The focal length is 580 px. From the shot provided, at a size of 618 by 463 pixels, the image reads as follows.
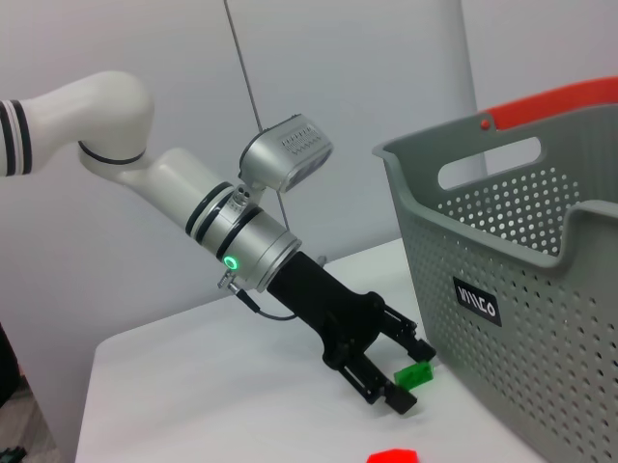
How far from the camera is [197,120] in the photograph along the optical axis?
2.567ft

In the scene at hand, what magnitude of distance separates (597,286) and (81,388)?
75.5 cm

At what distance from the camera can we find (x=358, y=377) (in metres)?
0.47

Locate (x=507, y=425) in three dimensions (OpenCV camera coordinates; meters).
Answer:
(0.142, 0.142, 0.436)

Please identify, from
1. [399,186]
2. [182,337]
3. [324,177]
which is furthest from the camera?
[324,177]

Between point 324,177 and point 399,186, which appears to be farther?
point 324,177

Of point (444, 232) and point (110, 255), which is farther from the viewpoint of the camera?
point (110, 255)

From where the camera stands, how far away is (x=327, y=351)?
1.580 feet

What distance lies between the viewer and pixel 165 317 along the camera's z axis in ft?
2.67

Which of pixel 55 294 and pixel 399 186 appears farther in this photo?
pixel 55 294

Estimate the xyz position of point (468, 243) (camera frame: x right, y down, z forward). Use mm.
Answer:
(101, 6, 384)

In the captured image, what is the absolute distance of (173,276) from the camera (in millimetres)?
831

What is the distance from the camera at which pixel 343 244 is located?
0.88 metres

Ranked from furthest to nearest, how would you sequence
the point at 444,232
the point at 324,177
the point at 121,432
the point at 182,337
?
the point at 324,177
the point at 182,337
the point at 121,432
the point at 444,232

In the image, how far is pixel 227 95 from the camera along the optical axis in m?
0.78

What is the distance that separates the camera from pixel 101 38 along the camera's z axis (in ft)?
2.39

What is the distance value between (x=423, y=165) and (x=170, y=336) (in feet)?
1.32

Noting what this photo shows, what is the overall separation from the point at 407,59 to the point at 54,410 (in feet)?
2.32

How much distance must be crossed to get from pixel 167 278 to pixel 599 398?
2.072 feet

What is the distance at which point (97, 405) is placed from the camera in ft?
2.07

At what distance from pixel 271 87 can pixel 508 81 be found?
1.102ft

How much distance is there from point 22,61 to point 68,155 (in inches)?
4.83

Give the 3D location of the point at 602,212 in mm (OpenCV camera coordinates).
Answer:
(123, -9, 254)
